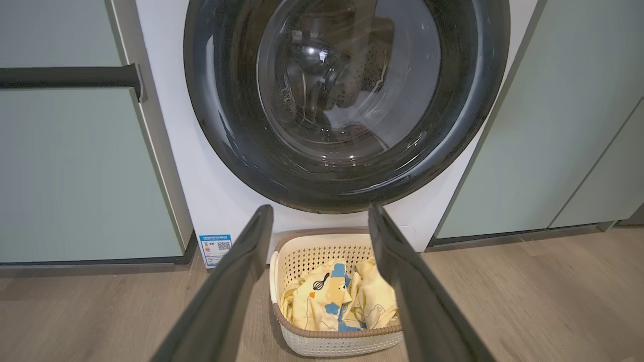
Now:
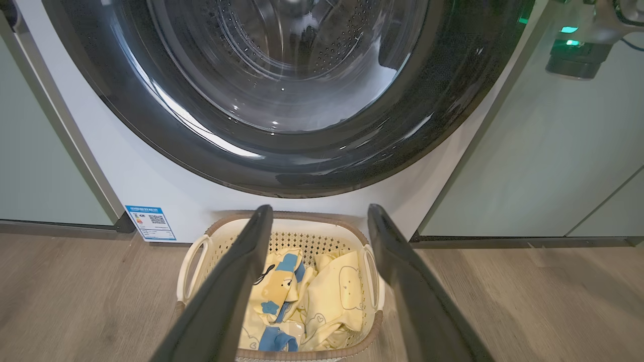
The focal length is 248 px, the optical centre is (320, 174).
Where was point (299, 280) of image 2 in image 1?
[348, 285]
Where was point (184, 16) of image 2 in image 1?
[276, 90]
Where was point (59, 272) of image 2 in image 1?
[128, 305]
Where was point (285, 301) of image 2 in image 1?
[342, 303]
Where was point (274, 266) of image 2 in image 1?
[329, 274]
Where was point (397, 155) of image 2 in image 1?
[423, 173]
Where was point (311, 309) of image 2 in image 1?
[370, 303]
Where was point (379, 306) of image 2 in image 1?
hidden
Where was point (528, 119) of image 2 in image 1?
[507, 140]
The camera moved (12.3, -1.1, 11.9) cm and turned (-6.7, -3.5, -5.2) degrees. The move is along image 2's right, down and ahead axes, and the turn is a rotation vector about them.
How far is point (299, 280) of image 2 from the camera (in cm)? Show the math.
Match in image 1: (348, 285)
Lens distortion: small
Corrected for the turn = (348, 285) rotated by (6.7, 3.5, 5.2) degrees = (353, 255)
Parallax in x = 353 - 299 = 54 px
Pixels from centre = 353 - 320 = 33 px
Depth = (focal length × move right - pixels from centre × move ahead) / parallax = (248 × 12.3 - 33 × 11.9) / 54 = (3050.4 - 392.7) / 54 = 2657.7 / 54 = 49.2 cm
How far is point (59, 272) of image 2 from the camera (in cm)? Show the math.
Match in image 1: (128, 305)
Lens distortion: too large to triangulate
Estimated depth ≈ 50.0 cm
